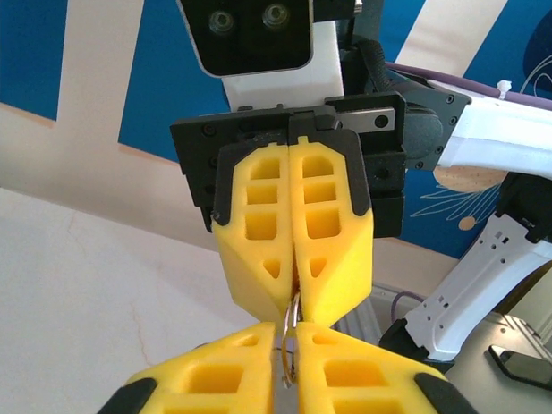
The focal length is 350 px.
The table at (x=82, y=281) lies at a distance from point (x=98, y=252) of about 7.0 centimeters.
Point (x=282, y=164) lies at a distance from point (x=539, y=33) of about 69.1 centimeters.
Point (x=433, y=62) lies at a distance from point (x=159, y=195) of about 56.8 centimeters.
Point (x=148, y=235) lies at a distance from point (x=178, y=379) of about 64.4 centimeters.
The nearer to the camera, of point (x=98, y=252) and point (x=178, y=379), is point (x=178, y=379).
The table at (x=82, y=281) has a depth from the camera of 52.6 centimeters.
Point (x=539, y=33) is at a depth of 58.1 centimeters.
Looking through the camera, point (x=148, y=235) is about 66.7 centimeters away.
